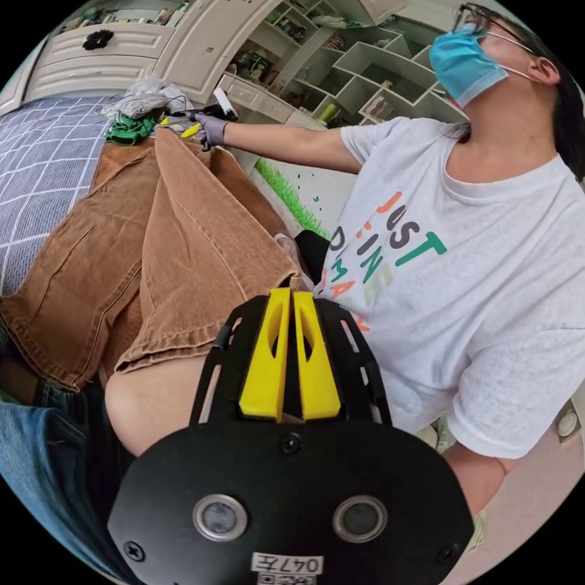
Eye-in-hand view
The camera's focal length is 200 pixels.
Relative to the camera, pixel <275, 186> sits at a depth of 254 centimetres.
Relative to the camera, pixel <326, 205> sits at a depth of 214 centimetres.
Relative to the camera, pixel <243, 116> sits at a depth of 228 centimetres.
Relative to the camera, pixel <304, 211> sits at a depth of 235 centimetres.
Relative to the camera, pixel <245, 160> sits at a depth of 275 centimetres.
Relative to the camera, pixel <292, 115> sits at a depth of 206 centimetres.
